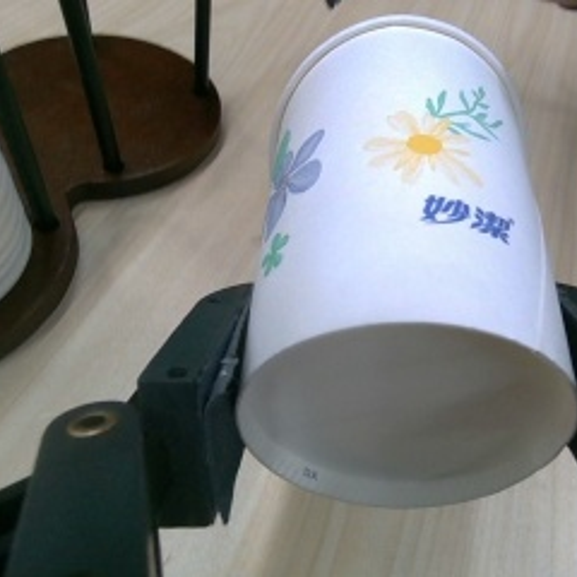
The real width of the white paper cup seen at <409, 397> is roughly 43 mm.
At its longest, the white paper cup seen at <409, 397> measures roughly 90 mm.
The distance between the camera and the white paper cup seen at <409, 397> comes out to 70 mm.
